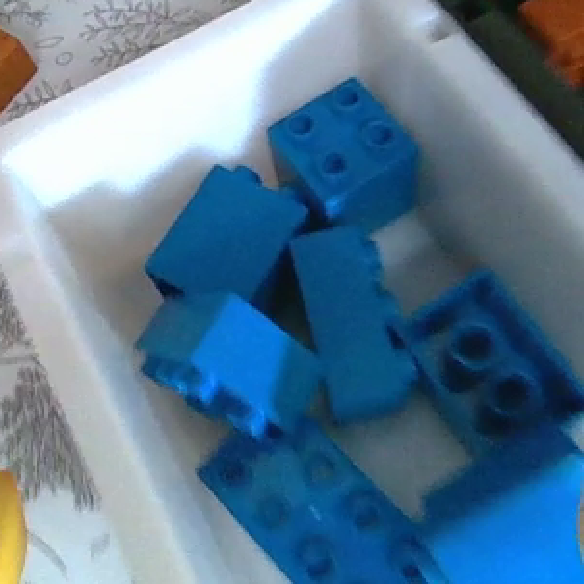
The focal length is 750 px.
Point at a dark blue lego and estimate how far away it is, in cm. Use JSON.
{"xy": [299, 496], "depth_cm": 19.1}
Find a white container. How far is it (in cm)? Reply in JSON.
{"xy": [79, 185], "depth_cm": 19.7}
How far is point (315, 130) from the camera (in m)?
0.21
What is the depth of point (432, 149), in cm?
20.7
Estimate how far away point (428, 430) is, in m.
0.21
